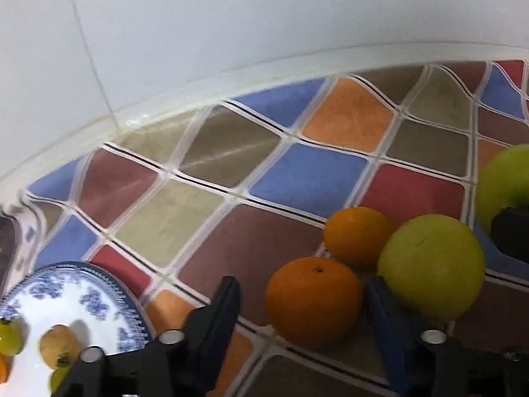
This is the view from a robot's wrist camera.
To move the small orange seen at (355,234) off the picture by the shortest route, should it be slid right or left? right
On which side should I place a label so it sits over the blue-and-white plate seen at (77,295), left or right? left
